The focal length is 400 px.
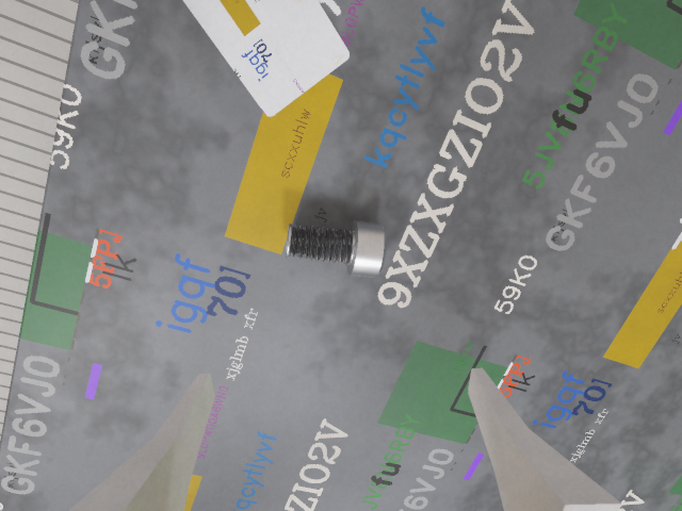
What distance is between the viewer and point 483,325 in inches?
10.70

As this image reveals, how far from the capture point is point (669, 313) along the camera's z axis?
287 mm

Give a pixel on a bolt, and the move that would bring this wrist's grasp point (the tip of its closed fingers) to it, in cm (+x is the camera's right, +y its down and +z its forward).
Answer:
[342,246], offset (0.1, -4.7, 8.2)

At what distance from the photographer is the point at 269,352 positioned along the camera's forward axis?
25.9 cm

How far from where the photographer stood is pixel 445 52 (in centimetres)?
21.5

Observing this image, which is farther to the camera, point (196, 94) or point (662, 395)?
point (662, 395)

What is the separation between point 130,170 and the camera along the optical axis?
0.215 meters

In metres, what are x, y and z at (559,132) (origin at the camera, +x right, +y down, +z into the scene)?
(0.128, -0.072, 0.236)

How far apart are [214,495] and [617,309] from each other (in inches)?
12.38

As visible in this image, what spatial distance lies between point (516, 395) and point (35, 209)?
3.948ft

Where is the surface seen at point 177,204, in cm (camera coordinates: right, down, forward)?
(-9.1, -2.8, 22.3)

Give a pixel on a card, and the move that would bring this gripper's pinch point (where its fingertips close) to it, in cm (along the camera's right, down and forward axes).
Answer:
(273,45), offset (-3.4, -14.8, 6.8)

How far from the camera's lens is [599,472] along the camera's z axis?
33.0 centimetres

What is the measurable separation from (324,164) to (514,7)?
0.128 metres

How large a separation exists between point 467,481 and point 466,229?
0.676 feet

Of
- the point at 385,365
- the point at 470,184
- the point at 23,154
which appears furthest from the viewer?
the point at 23,154

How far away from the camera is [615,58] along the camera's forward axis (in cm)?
22.6

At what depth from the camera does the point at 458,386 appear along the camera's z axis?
0.286 meters

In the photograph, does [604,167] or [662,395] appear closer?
[604,167]
